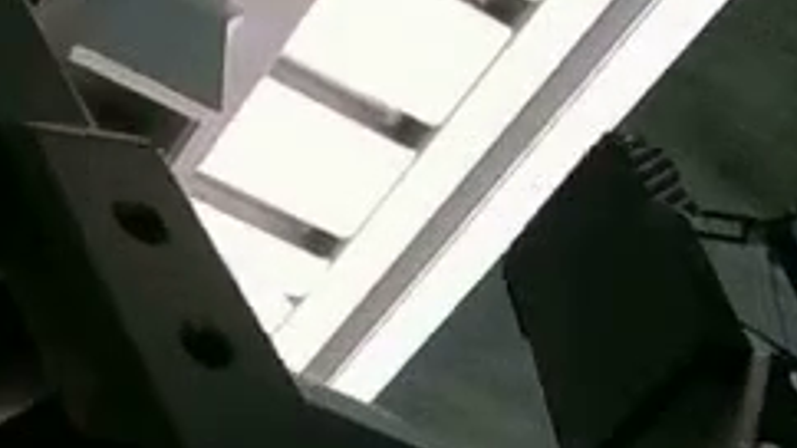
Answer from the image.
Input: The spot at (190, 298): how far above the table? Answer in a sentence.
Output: The spot at (190, 298) is 200 millimeters above the table.
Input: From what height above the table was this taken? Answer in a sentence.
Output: The camera is 261 millimeters above the table.
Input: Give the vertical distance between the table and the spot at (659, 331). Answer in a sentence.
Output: Relative to the table, the height of the spot at (659, 331) is 167 millimeters.
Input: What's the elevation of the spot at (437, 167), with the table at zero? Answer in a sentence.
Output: Measured up from the table, the spot at (437, 167) is at 0 millimeters.
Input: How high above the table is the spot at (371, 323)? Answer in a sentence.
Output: Relative to the table, the height of the spot at (371, 323) is 0 millimeters.
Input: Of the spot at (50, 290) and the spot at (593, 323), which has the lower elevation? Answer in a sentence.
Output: The one that's lower is the spot at (593, 323).
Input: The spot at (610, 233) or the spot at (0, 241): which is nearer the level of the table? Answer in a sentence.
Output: The one that's lower is the spot at (610, 233).
